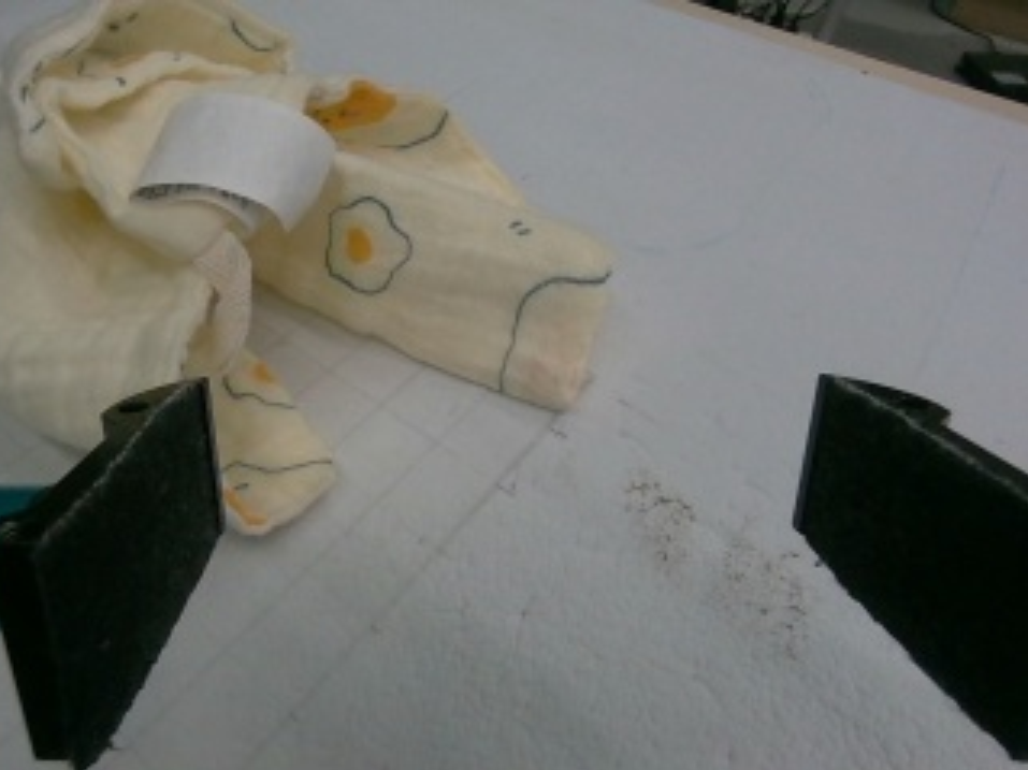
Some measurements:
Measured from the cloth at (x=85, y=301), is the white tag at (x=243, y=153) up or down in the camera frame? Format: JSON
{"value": "up"}

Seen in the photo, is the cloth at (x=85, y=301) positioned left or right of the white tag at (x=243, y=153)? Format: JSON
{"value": "left"}

